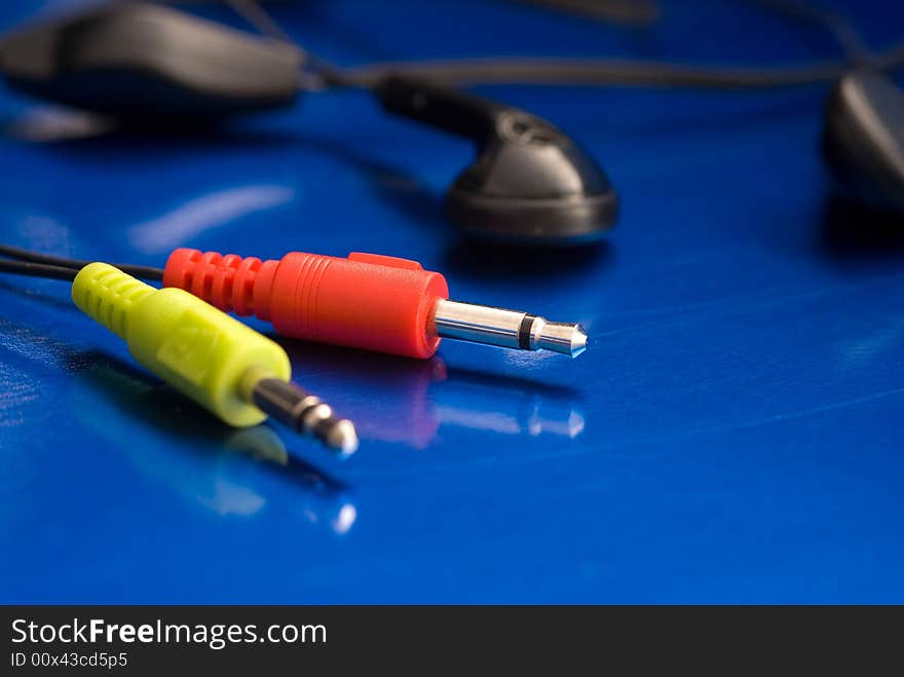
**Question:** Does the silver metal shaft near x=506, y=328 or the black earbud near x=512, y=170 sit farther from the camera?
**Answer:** black earbud

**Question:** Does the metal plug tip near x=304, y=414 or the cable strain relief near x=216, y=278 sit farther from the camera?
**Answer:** cable strain relief

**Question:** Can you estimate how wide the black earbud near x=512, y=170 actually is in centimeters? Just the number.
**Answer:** 1.5

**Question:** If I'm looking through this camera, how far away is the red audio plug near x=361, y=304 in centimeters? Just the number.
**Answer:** 15.9

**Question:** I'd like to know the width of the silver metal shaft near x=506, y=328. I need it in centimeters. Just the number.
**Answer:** 0.3

